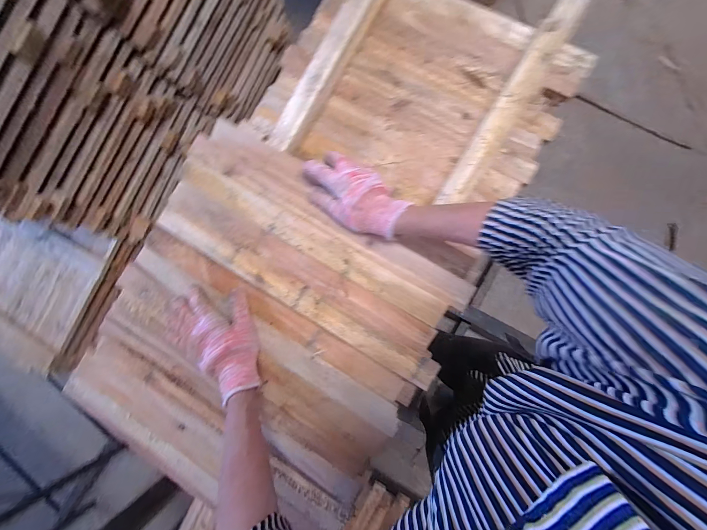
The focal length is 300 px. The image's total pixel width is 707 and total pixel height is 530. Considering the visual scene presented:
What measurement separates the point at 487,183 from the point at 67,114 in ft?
3.178

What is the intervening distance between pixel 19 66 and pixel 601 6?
210.7 centimetres

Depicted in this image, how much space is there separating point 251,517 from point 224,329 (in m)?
0.229

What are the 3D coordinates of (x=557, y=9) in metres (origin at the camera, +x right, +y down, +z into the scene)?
(0.333, -0.418, 0.490)

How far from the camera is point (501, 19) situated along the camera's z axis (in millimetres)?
545

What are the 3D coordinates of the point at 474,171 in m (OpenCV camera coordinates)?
(0.195, -0.151, 0.482)

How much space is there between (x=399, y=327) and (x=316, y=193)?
0.234 m

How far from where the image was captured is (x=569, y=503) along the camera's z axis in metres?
0.138

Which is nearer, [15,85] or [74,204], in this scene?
[15,85]

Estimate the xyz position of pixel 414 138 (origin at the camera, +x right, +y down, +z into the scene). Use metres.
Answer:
(0.110, -0.229, 0.540)

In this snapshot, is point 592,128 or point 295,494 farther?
point 592,128

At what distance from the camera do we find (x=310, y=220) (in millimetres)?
468

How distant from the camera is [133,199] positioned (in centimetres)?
96.5

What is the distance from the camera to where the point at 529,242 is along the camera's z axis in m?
0.302

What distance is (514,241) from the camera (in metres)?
0.312

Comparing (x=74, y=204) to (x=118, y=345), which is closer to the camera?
(x=118, y=345)

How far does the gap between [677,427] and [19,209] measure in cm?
110.3

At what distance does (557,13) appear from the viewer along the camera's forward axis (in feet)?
1.604

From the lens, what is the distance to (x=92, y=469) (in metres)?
1.359

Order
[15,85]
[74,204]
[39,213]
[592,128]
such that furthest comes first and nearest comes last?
1. [592,128]
2. [74,204]
3. [39,213]
4. [15,85]

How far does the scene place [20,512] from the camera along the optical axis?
1085 millimetres

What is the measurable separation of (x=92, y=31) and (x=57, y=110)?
197mm

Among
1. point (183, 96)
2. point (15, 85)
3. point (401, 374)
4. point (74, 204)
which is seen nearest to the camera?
point (401, 374)
